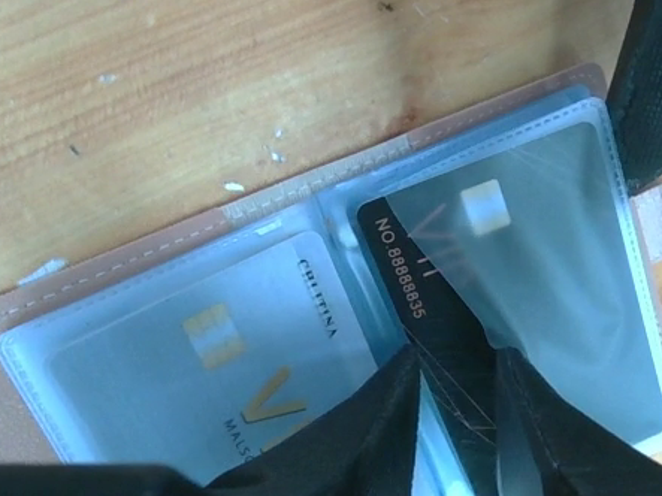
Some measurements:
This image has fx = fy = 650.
Find the depth of the point at (389, 81). (in cm)

14.6

Of the two, the point at (183, 471) and the point at (363, 448), which is closest to the camera?

point at (363, 448)

How far is the point at (21, 254) from me, looking through this camera, in cm?

12.8

Find the depth of the point at (133, 214). (in cm)

13.3

Judge whether the point at (335, 375) lies more than 23 centimeters away from the camera. (yes/no)

No.

From the camera's point of view, is the point at (589, 206) more than 30 centimeters away? (yes/no)

No.

The point at (389, 81) from the point at (183, 471), distance, in cm?

9.3

